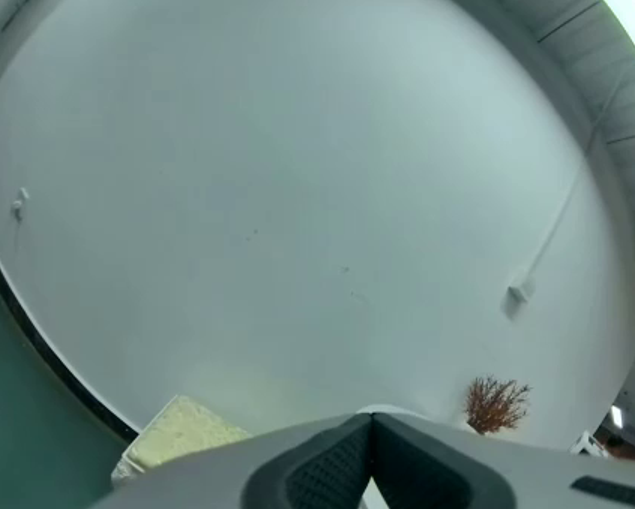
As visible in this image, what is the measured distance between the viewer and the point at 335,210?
0.592 metres

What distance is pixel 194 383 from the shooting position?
22.31 inches

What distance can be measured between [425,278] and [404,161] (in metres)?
0.337

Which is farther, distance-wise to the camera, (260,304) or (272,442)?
(260,304)

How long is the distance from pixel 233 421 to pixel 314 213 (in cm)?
63.6

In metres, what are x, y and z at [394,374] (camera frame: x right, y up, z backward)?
(0.218, -0.353, -0.576)

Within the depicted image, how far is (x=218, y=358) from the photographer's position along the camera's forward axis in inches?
22.49

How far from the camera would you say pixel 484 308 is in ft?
1.933

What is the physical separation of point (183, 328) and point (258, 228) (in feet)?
1.096

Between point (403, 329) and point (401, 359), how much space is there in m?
0.095

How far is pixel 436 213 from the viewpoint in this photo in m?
0.596

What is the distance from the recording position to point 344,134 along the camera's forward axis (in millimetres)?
596

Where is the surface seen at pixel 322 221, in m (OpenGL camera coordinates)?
(0.010, 0.085, -0.591)

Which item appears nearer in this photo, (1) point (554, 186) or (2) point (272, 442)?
(2) point (272, 442)

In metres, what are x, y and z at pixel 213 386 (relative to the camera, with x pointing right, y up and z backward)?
(-0.312, -0.356, -0.567)

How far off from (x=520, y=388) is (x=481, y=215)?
0.728 m

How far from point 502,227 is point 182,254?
37.41 inches

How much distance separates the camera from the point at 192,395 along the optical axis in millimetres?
564

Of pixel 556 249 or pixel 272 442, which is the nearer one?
pixel 272 442

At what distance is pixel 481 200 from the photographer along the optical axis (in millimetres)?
598

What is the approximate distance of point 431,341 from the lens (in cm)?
58.2
